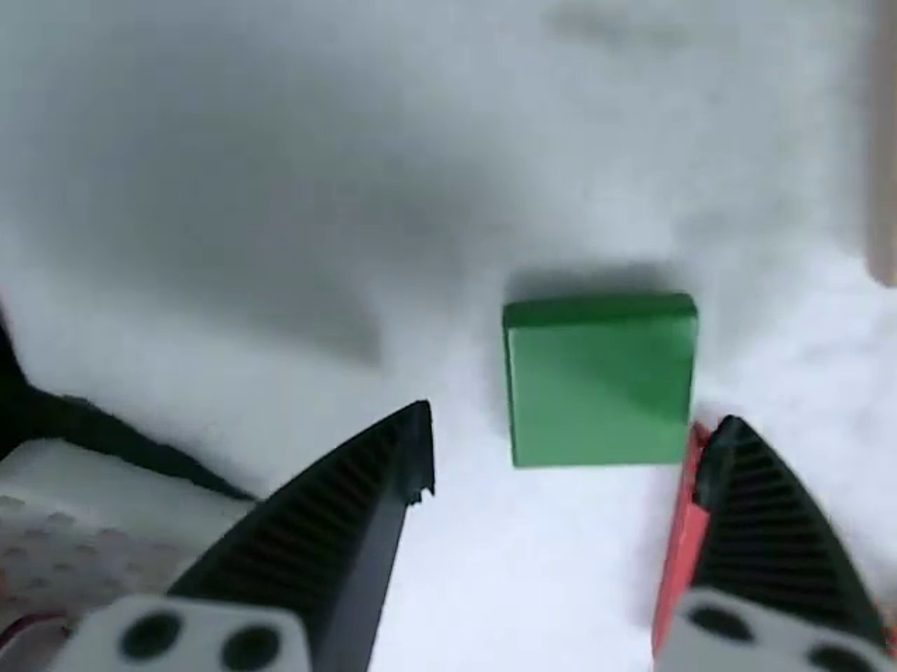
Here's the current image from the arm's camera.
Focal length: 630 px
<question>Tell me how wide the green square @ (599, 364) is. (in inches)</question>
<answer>Approximately 1.5 inches.</answer>
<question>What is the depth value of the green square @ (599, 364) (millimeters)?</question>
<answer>Approximately 131 millimeters.</answer>
